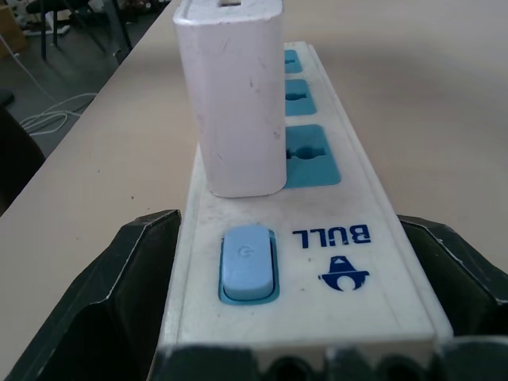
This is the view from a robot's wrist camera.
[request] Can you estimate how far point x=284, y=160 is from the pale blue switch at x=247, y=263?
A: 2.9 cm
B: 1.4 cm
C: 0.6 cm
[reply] A
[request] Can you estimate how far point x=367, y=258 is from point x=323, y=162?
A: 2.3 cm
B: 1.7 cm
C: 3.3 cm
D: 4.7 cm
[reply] C
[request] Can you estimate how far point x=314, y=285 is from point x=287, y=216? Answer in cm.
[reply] 1.9 cm.
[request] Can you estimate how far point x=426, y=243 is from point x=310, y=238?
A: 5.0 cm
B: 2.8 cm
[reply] B
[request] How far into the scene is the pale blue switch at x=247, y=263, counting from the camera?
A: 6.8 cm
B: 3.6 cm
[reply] A
